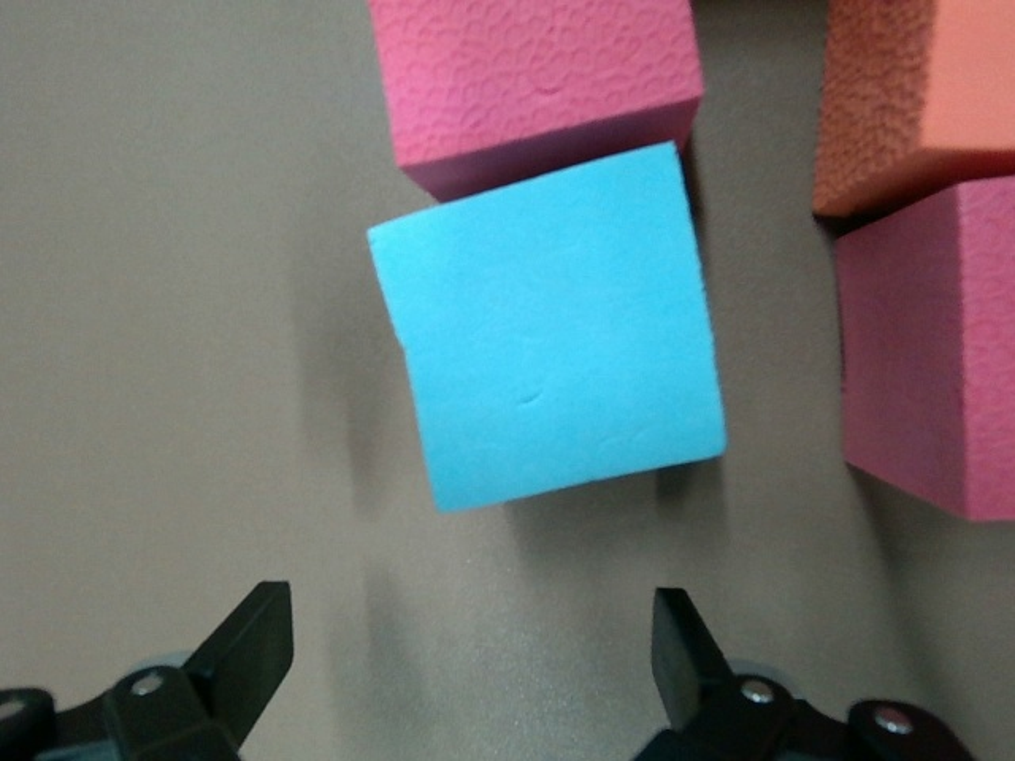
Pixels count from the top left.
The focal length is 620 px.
Check whether the width of the light blue block located at [557, 325] is under 2 centimeters. Yes or no?
=> no
the depth at the red block located at [540, 80]?
=> 11.5 centimeters
What's the range from the camera to the light blue block located at [557, 325]?
=> 11.8 centimeters
